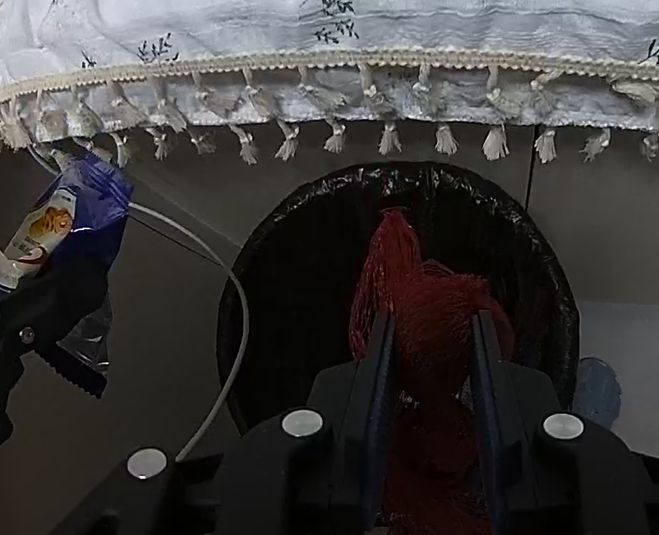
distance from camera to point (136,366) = 61.6 cm.
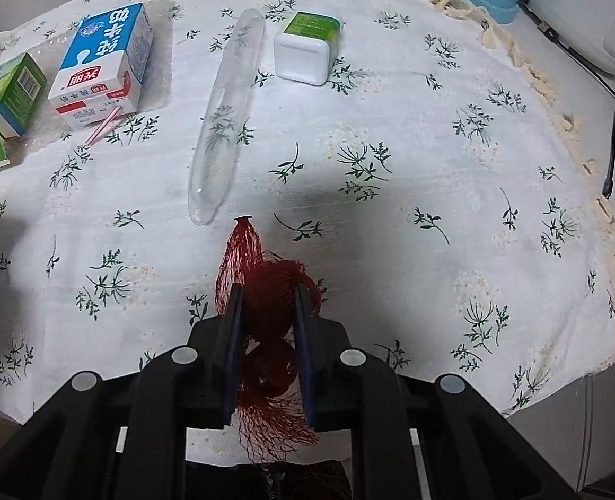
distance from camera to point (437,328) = 17.3 cm.
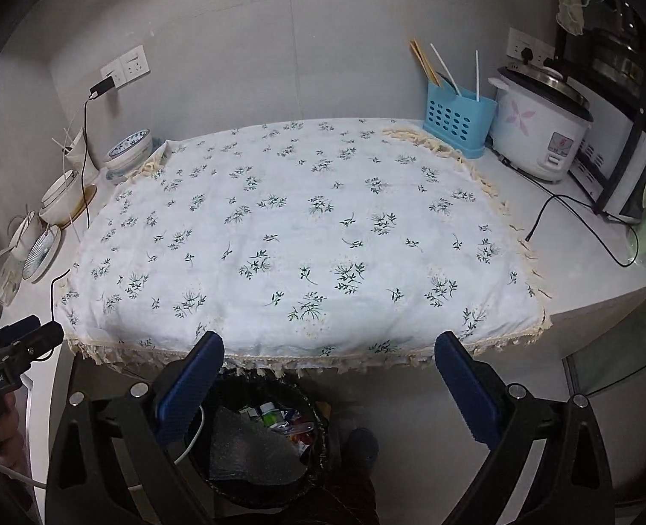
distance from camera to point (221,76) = 48.3 cm.
